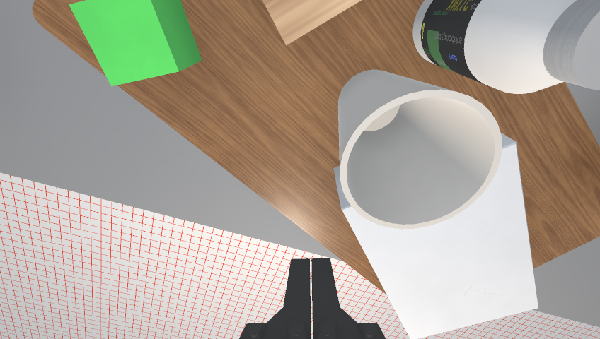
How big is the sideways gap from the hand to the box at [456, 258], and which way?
right 0.113 metres
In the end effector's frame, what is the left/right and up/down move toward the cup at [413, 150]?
right 0.067 metres, up 0.029 metres
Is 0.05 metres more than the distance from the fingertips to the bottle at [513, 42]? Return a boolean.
false
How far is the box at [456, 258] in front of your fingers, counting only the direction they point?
0.061 metres
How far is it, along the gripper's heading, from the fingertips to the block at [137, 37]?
0.075 metres
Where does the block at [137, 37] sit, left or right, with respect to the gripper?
left
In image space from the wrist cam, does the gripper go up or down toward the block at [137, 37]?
up
